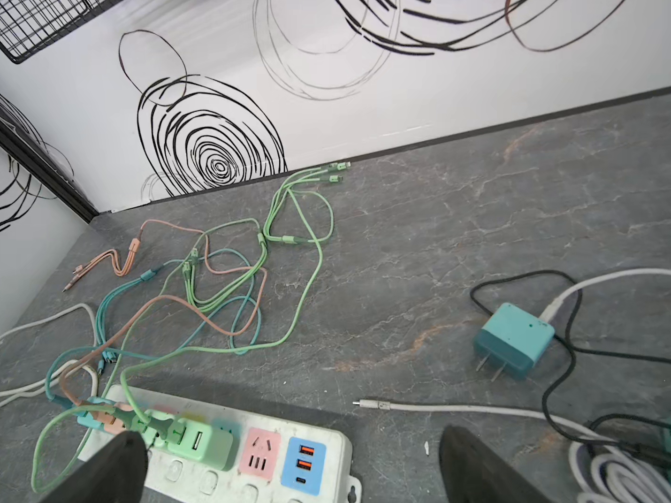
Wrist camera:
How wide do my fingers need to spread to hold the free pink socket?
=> Roughly 32mm
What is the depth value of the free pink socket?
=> Roughly 280mm
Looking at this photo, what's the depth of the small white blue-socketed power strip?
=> Roughly 251mm
